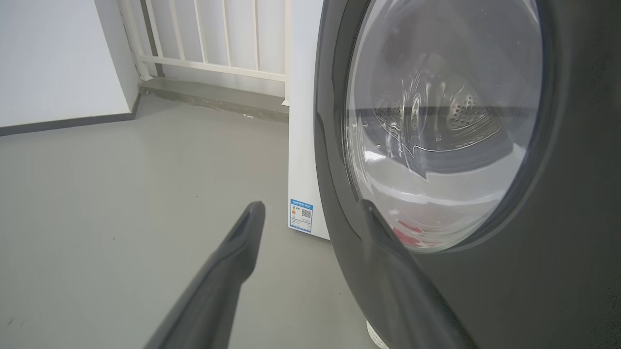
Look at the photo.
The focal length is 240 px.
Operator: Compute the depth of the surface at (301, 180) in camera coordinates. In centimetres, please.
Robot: 58.9 cm
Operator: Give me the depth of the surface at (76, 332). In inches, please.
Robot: 17.8 in
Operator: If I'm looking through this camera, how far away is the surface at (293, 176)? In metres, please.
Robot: 0.591 m
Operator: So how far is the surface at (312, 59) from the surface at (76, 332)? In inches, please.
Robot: 28.7 in
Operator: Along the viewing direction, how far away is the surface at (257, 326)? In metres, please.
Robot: 0.490 m
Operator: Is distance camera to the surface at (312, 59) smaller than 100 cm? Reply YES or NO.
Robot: YES
